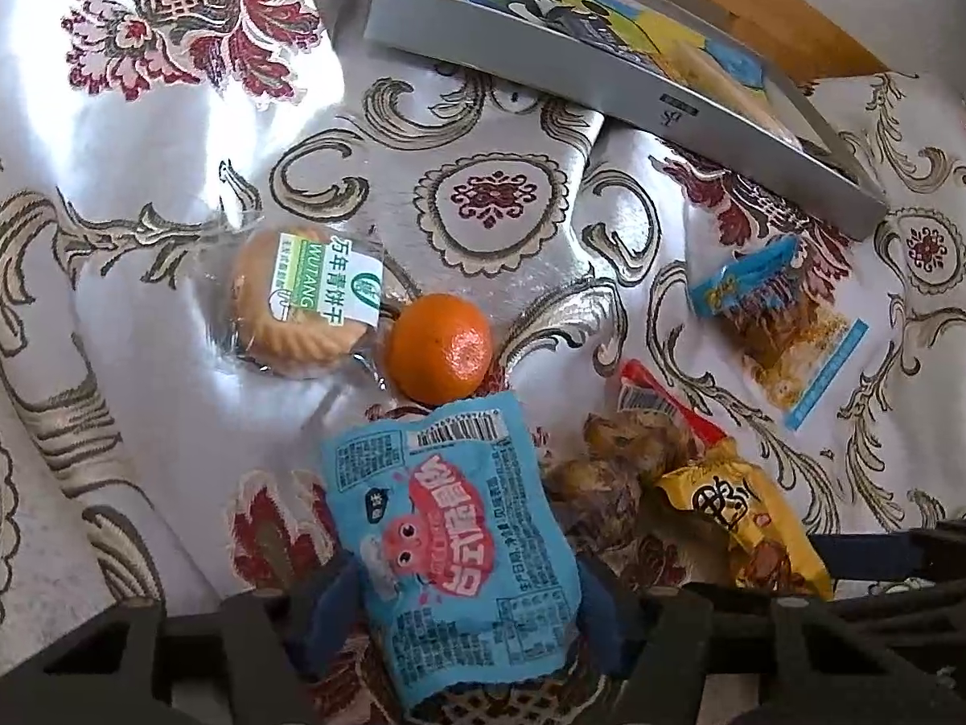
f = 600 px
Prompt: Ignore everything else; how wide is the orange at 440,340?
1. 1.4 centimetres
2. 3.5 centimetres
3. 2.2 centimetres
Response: 2

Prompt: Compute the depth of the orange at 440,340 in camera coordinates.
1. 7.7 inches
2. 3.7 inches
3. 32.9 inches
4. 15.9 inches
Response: 1

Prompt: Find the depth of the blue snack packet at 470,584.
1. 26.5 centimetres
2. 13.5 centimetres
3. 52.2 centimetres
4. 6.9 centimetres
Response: 2

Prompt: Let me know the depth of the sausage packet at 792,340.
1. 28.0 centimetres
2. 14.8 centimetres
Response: 1

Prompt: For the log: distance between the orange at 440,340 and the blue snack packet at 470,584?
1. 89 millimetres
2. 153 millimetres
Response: 1

